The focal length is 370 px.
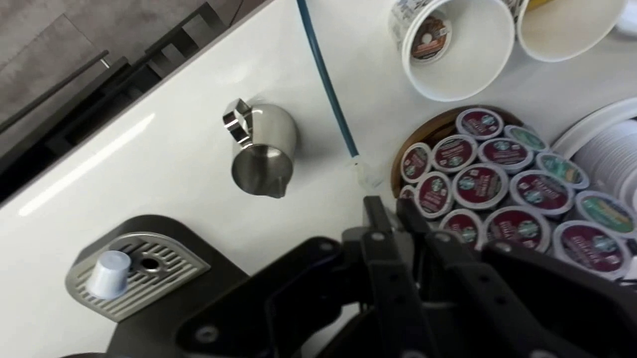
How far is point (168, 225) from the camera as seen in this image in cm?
51.7

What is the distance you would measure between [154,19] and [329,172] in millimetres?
979

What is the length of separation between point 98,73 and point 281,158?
998 mm

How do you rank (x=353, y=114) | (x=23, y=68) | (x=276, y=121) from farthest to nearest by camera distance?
(x=23, y=68)
(x=353, y=114)
(x=276, y=121)

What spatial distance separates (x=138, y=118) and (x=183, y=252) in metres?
0.199

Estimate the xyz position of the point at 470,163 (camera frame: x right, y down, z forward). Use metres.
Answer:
(0.156, -0.018, 0.383)

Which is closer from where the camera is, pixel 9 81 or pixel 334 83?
pixel 334 83

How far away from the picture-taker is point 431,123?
1.492ft

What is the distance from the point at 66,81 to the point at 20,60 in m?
0.521

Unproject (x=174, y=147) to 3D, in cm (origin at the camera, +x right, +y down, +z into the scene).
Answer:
(-18.4, -4.1, 45.8)

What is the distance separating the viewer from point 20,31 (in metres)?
1.148

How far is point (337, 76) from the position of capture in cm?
42.3

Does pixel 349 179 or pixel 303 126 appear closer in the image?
pixel 303 126

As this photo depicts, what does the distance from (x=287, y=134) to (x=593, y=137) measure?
1.344 feet

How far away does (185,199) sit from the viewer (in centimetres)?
50.6

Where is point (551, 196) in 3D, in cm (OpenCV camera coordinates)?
(19.9, 1.4, 31.6)

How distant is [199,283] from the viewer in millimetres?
557

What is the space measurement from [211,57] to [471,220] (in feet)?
1.035

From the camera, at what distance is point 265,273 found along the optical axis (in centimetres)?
10.6

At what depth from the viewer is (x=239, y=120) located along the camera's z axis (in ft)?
1.188

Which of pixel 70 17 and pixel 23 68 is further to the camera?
pixel 23 68

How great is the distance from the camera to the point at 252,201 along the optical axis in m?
0.520

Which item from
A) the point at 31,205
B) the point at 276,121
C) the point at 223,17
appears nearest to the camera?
the point at 276,121
